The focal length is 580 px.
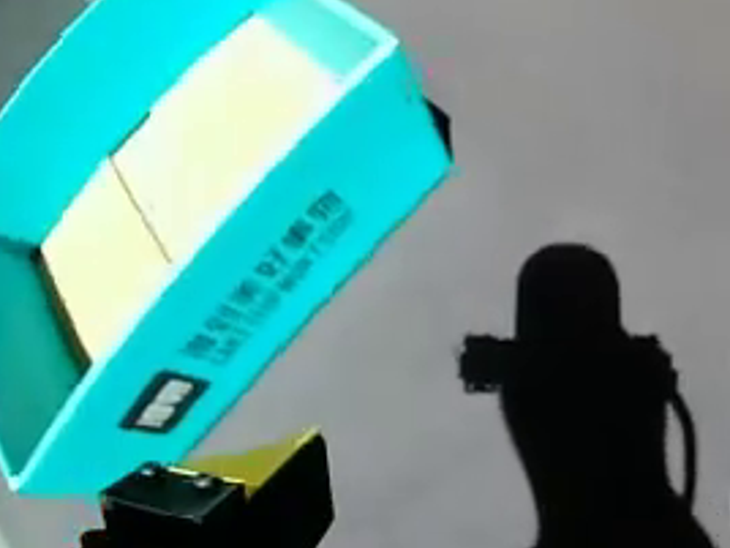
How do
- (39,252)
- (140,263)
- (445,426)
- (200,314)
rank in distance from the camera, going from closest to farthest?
(200,314)
(445,426)
(140,263)
(39,252)

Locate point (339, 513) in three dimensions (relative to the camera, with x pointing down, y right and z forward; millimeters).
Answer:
(161, -26, 371)

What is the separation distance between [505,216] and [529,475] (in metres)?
0.176

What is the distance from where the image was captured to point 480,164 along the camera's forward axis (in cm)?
40.8

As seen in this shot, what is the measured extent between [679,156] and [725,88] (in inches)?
2.96

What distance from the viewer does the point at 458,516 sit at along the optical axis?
343 millimetres

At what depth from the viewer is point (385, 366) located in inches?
15.34

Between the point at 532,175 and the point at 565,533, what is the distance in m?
0.245

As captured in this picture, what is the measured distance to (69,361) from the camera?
482mm

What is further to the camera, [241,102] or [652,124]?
[241,102]

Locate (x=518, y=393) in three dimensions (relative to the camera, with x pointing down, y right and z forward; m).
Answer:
(0.077, 0.095, 0.352)

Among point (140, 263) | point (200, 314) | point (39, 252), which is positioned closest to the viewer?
point (200, 314)

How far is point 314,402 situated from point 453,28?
0.320m

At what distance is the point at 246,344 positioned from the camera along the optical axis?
38.6cm

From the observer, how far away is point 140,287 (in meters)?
0.484

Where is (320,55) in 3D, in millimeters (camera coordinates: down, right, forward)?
(-175, -44, 451)

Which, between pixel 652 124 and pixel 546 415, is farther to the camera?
pixel 652 124

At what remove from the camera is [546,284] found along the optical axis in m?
0.365

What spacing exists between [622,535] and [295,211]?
10.81 inches

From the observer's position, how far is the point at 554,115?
399 millimetres

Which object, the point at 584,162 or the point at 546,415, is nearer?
the point at 546,415

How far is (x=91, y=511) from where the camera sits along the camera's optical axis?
447mm

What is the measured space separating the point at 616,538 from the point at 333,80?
0.404m
